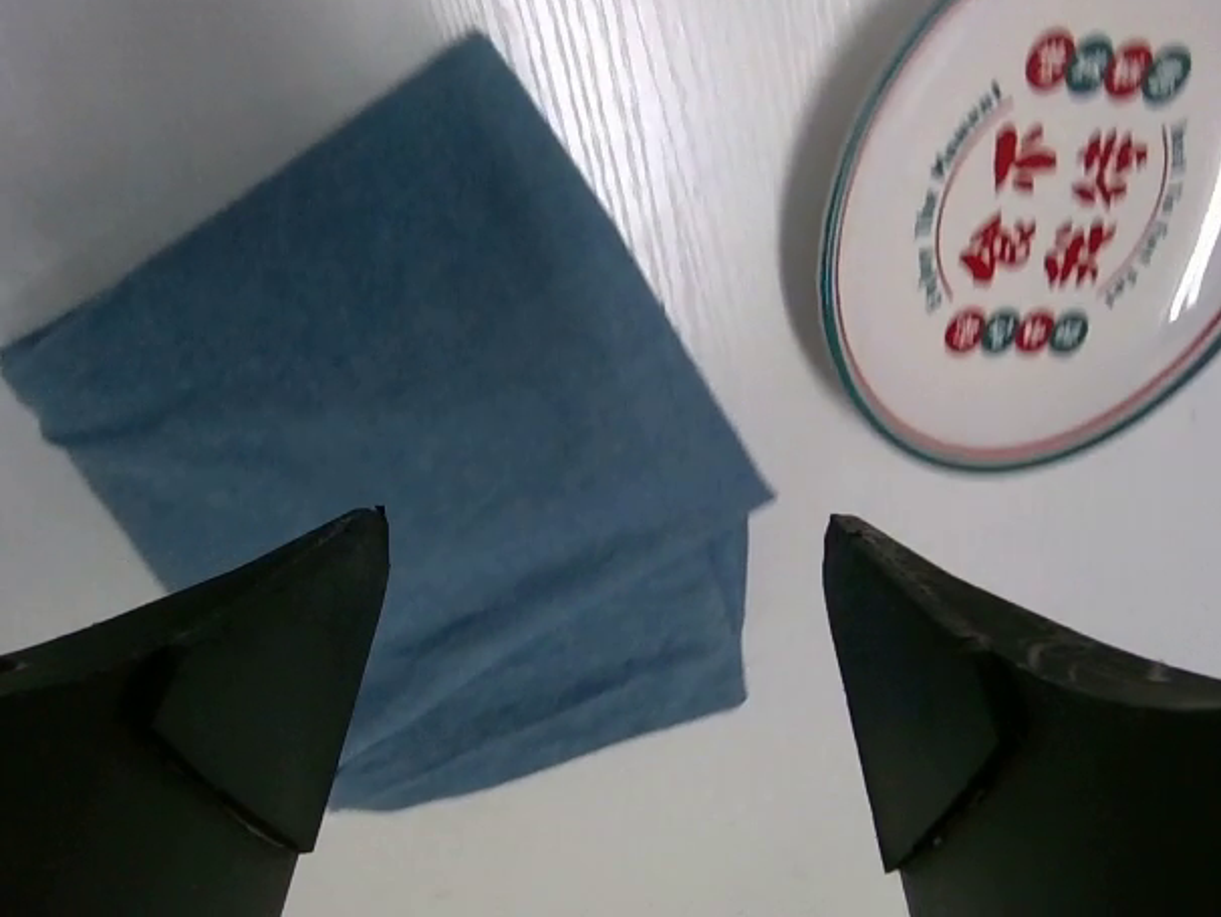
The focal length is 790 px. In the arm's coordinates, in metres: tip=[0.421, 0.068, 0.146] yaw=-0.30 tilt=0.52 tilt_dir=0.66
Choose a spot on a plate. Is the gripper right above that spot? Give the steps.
Plate: at (1058, 220)
Where the gripper would land: (505, 350)
Gap right in the picture ≈ 0.209 m
Gap up in the picture ≈ 0.025 m
Picture right, in the arm's axes = (cos(yaw), sin(yaw)) = (cos(-0.30), sin(-0.30)) = (0.955, -0.296)
Picture up, in the arm's axes = (-sin(yaw), cos(yaw)) = (0.296, 0.955)
Move = gap right * picture right + gap up * picture up = 0.209 * (0.955, -0.296) + 0.025 * (0.296, 0.955) = (0.207, -0.038) m
New position = tip + move = (0.421, 0.068) + (0.207, -0.038) = (0.628, 0.030) m
Length of the move = sqrt(0.207^2 + (-0.038)^2) = 0.210 m
Lined up (within 0.02 m)? 0.210 >= 0.02, so no
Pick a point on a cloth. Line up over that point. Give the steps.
Cloth: at (418, 327)
Where the gripper would land: (505, 350)
Gap right in the picture ≈ -0.024 m
Gap up in the picture ≈ 0.008 m
Picture right, in the arm's axes = (cos(yaw), sin(yaw)) = (cos(-0.30), sin(-0.30)) = (0.955, -0.296)
Picture up, in the arm's axes = (-sin(yaw), cos(yaw)) = (0.296, 0.955)
Move = gap right * picture right + gap up * picture up = -0.024 * (0.955, -0.296) + 0.008 * (0.296, 0.955) = (-0.021, 0.015) m
New position = tip + move = (0.421, 0.068) + (-0.021, 0.015) = (0.400, 0.083) m
Length of the move = sqrt((-0.021)^2 + 0.015^2) = 0.026 m
Already lined up (within 0.02 m)? 0.026 >= 0.02, so no
